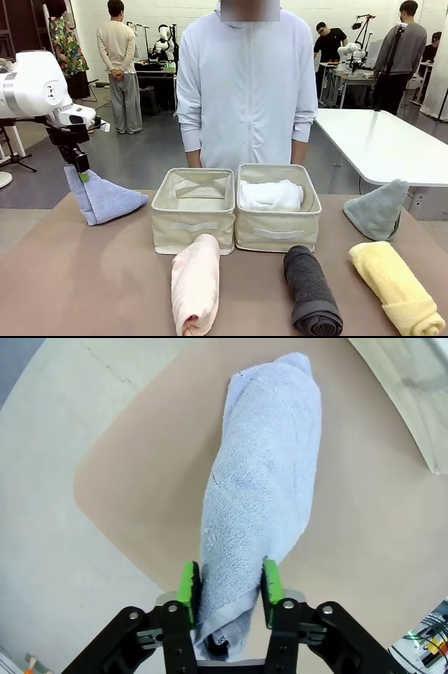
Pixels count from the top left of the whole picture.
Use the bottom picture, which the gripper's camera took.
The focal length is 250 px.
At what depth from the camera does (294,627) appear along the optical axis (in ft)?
0.298

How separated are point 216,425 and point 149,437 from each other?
0.077 m

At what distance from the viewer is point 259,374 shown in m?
0.210

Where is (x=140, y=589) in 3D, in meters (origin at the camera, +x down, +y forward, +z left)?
(0.460, 1.353, 0.474)

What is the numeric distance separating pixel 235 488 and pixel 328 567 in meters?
0.224

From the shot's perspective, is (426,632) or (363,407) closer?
(363,407)

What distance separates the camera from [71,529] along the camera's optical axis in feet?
4.133

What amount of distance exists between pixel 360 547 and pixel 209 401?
262 millimetres

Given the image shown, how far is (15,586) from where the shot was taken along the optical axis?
146.5 cm

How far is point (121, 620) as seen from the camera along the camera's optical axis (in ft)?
0.316

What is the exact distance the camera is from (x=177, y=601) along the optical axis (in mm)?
113

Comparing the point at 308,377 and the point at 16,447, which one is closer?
the point at 308,377

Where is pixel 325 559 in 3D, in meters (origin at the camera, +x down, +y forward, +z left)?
(0.064, 0.308, -0.133)

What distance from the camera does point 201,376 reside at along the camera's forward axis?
0.245 meters

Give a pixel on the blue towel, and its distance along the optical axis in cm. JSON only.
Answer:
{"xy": [266, 478], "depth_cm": 16.1}

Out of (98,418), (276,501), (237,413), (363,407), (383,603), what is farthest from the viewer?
(98,418)

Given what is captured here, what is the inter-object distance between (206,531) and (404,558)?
0.327 metres

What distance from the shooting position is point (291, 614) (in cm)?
9.8
